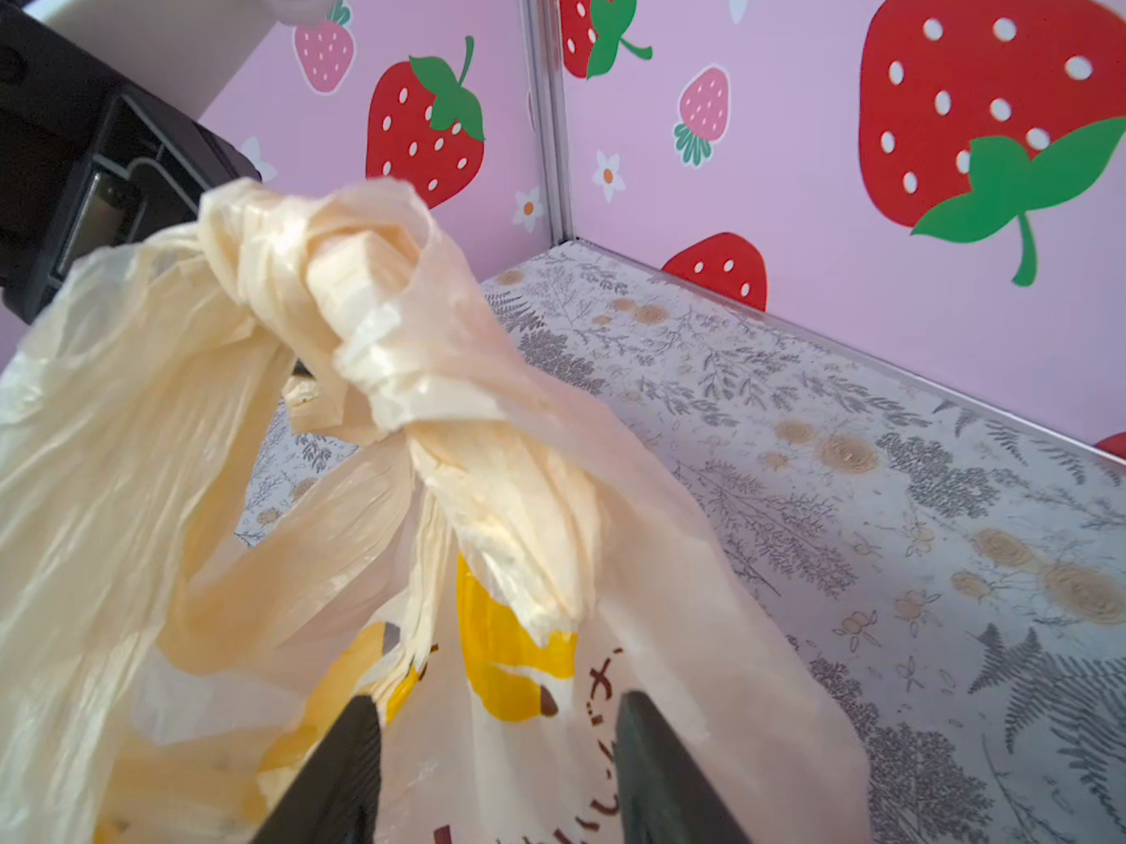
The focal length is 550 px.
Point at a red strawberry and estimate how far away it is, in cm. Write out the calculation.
Position in the image: (422, 131)
Endpoints: (369, 118), (482, 123)
Size in pixels = √((482 - 369)² + (123 - 118)²) = 113 px
Physical size ≈ 15.3 cm
Depth = focal length × physical size / size in pixels = 550 × 15.3 / 113 = 74.5 cm
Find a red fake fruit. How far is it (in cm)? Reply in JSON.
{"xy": [722, 264], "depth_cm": 65.1}
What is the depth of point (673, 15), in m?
0.571
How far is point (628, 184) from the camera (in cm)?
72.5
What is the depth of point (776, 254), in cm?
58.5
